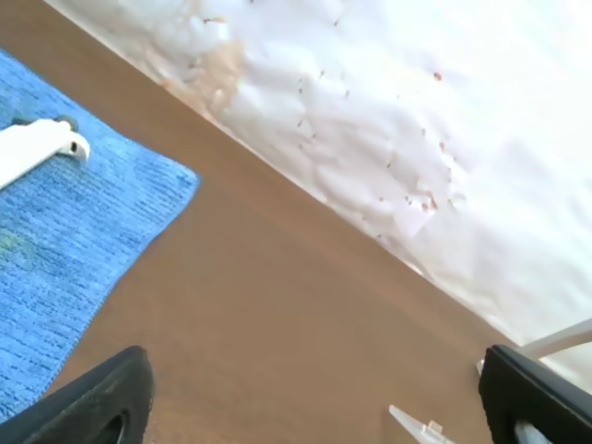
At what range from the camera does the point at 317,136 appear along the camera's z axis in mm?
595

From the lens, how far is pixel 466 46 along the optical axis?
53.0 cm

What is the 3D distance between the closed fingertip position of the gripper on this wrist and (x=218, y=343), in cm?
22.8

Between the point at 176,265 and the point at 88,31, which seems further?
the point at 88,31

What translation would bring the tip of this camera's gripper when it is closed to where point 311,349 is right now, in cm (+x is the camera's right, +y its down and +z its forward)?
(1.1, 8.2, 27.3)

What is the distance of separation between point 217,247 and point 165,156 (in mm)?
134

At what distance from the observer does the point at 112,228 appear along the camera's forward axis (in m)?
0.32

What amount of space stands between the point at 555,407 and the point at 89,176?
0.37 meters

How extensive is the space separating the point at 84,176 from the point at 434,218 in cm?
50.2

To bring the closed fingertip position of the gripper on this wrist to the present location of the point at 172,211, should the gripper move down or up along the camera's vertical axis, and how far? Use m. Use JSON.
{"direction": "up", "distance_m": 0.046}

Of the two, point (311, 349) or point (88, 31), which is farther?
point (88, 31)

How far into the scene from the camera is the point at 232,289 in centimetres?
36.2

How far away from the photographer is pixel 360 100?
56.9 cm

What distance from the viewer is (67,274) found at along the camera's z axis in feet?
0.88

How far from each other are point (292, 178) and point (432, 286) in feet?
0.99

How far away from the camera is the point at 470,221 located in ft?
2.09

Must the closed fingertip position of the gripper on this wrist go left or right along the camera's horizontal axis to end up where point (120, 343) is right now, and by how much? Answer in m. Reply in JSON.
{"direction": "left", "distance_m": 0.116}

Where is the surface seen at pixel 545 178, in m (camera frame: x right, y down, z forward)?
(0.382, -0.067, 0.598)

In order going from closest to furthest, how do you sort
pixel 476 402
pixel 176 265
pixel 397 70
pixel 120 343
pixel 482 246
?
1. pixel 120 343
2. pixel 176 265
3. pixel 476 402
4. pixel 397 70
5. pixel 482 246

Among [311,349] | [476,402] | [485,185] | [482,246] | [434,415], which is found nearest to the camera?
[311,349]

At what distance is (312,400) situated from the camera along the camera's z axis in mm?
325

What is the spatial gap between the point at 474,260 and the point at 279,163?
0.37 meters

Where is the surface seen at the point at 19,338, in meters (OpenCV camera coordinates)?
(-0.153, 0.064, 0.223)

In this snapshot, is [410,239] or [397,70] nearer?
[397,70]

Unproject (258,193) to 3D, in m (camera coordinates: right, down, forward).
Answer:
(-0.049, -0.038, 0.526)

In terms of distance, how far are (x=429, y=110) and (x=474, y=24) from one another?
0.396 feet

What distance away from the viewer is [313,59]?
55.0 cm
